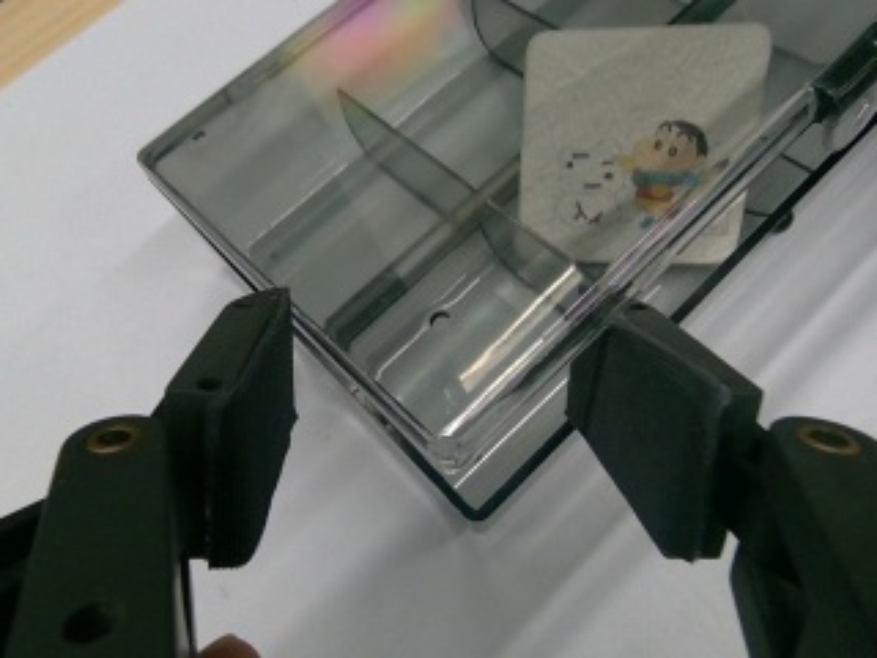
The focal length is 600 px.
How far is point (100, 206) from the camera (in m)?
0.215
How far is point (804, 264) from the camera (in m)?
0.164
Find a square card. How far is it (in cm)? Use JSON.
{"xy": [645, 94], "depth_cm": 14.8}
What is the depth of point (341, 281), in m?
0.184
